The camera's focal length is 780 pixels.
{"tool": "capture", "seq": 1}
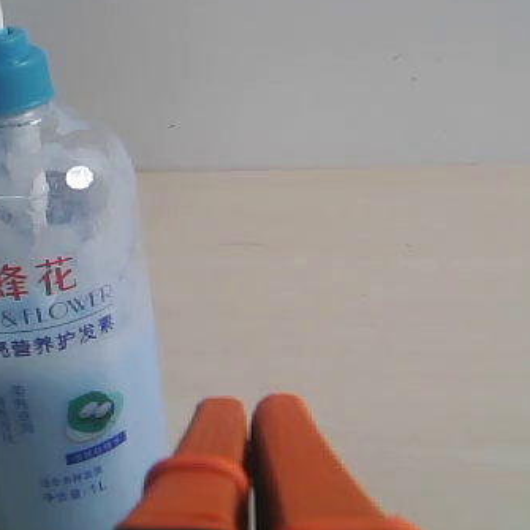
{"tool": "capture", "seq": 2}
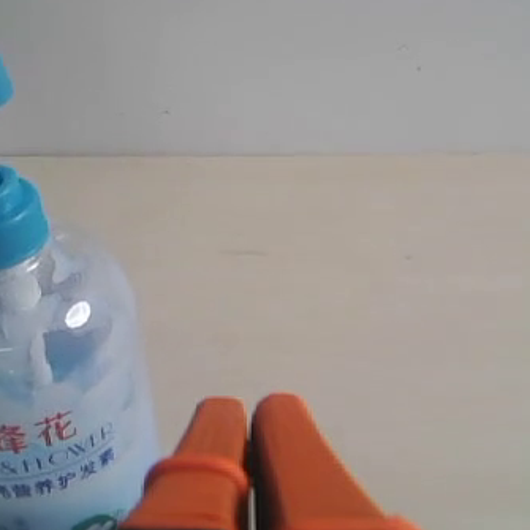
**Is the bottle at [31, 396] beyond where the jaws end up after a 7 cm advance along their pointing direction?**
Yes

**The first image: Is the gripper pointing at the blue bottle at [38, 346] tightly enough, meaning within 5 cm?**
No

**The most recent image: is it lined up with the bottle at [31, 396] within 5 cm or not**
No

